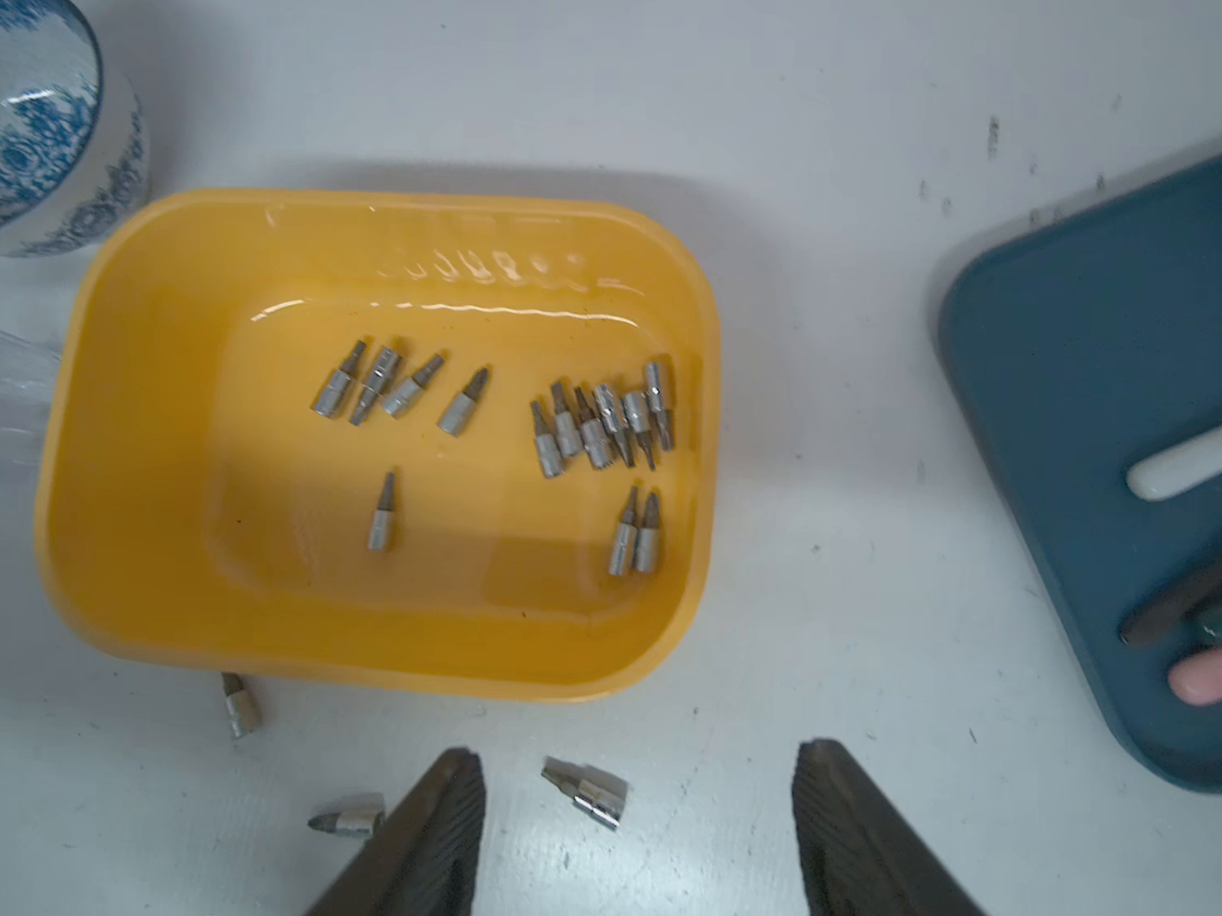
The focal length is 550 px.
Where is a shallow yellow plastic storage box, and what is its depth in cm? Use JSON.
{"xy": [204, 489], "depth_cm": 26.1}
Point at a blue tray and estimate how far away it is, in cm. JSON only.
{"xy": [1120, 329], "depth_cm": 24.8}
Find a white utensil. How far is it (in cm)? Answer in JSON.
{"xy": [1207, 455], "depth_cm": 22.5}
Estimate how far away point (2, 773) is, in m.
0.253
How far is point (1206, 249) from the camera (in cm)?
25.1
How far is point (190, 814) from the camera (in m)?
0.245
